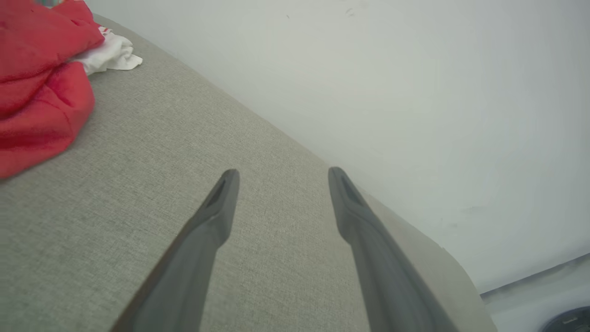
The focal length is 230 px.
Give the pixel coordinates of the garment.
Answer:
(37, 92)

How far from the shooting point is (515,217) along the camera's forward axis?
74.8cm

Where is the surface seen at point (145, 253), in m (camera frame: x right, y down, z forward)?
(-0.119, 0.076, 0.176)

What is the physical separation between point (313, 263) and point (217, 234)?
21.8 centimetres

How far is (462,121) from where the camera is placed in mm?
593

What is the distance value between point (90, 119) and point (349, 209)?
270mm

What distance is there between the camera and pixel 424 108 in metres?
0.588

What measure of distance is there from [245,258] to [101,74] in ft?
0.927

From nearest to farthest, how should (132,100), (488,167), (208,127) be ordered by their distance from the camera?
(132,100), (208,127), (488,167)

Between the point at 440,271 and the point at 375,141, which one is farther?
the point at 375,141

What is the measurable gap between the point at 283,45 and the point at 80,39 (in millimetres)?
407

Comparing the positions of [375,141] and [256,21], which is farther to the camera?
[375,141]

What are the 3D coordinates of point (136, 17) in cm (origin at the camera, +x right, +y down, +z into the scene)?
(-39.9, -35.6, 54.9)

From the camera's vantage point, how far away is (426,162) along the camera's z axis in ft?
2.204

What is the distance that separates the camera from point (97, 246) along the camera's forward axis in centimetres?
16.0

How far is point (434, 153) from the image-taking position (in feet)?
2.144

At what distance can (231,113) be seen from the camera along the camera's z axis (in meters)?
0.388

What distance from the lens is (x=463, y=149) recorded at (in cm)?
63.7
